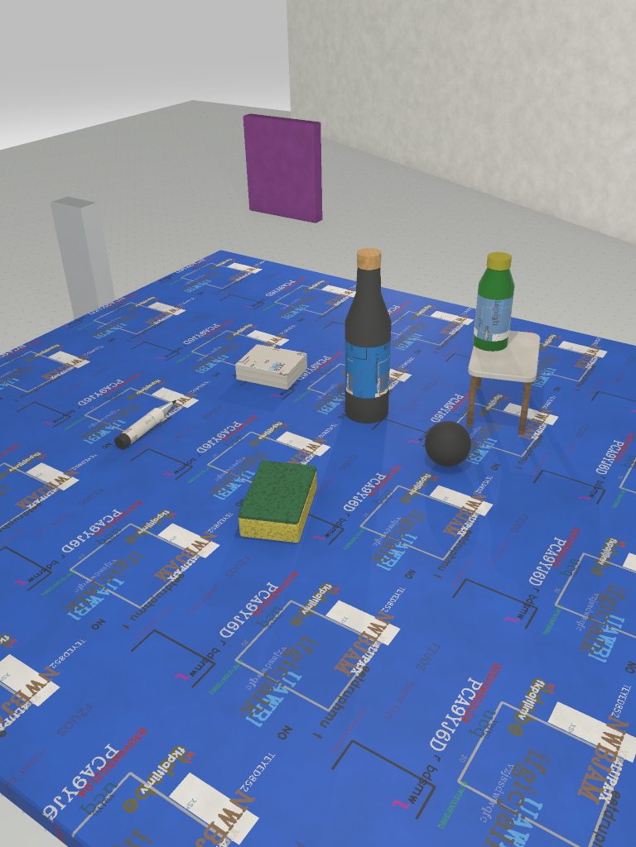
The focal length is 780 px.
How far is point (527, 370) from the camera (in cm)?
98.7
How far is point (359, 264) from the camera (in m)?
0.958
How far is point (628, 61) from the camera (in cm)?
333.7
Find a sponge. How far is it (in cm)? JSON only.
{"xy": [278, 501], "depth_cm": 86.7}
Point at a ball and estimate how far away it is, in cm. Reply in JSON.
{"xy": [447, 443], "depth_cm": 93.6}
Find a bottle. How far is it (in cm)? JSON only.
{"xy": [494, 303], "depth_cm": 99.8}
